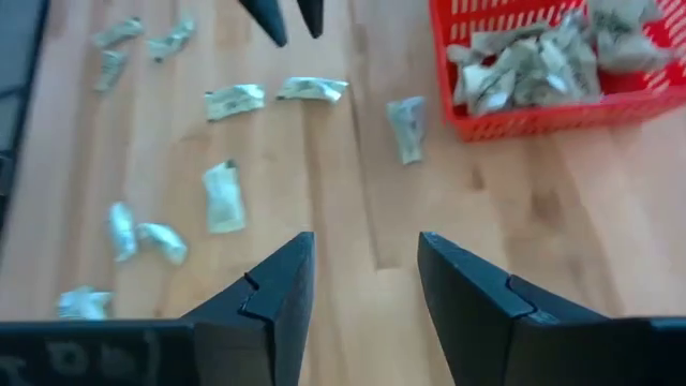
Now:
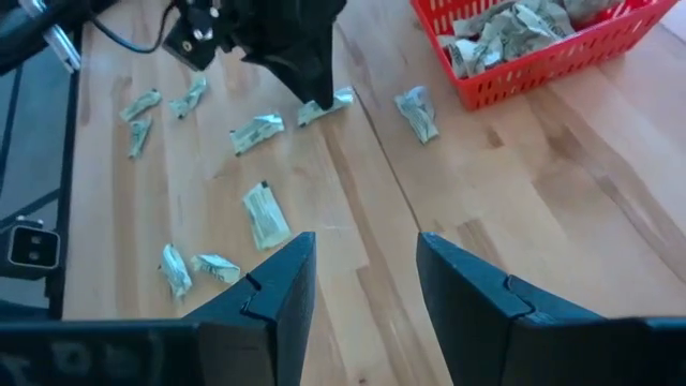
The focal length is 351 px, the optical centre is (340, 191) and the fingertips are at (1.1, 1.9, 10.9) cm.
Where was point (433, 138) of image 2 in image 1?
[415, 162]
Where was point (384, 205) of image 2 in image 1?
[346, 221]
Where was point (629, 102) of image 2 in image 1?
[628, 180]
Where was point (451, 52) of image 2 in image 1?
[459, 72]
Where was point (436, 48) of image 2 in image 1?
[440, 65]
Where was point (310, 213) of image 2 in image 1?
[270, 208]
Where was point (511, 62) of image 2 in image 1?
[516, 111]
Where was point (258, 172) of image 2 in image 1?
[227, 147]
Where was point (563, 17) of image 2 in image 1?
[590, 65]
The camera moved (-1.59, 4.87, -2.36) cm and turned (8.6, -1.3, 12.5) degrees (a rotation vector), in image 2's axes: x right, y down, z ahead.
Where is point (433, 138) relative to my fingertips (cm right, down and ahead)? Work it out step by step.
In image 1: (415, 162)
Lens distortion: small
With the camera's turn undone = (415, 162) rotated by (-8.6, 1.3, -12.5) degrees = (421, 198)
Disparity in y = 198 - 138 = 60 px
Pixels from centre = 198 - 191 = 7 px
Depth = (focal length * move down - pixels from centre * move ahead) / disparity = (351 * 4.87 - 7 * (-2.36)) / 60 = (1709.37 - (-16.52)) / 60 = 1725.89 / 60 = 28.8 cm
Right of the camera = (x - centre x) * depth / focal length = (433 - 340) * 28.8 / 351 = 7.6 cm
Down from the camera = (y - centre y) * depth / focal length = (138 - 191) * 28.8 / 351 = -4.3 cm
From the fingertips = (right, down, depth) - fingertips = (7.6, -4.3, 28.8) - (1.1, 1.9, 10.9) = (6.5, -6.2, 17.9) cm
Between the fingers? no
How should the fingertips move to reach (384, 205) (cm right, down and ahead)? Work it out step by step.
In image 1: (346, 221)
Lens distortion: small
With the camera's turn undone = (346, 221) rotated by (-8.6, 1.3, -12.5) degrees = (367, 272)
Disparity in y = 272 - 205 = 67 px
Pixels from centre = 272 - 191 = 81 px
Depth = (focal length * move down - pixels from centre * move ahead) / disparity = (351 * 4.87 - 81 * (-2.36)) / 67 = (1709.37 - (-191.16)) / 67 = 1900.53 / 67 = 28.4 cm
Right of the camera = (x - centre x) * depth / focal length = (384 - 340) * 28.4 / 351 = 3.6 cm
Down from the camera = (y - centre y) * depth / focal length = (205 - 191) * 28.4 / 351 = 1.1 cm
From the fingertips = (right, down, depth) - fingertips = (3.6, 1.1, 28.4) - (1.1, 1.9, 10.9) = (2.5, -0.8, 17.5) cm
Between the fingers? no
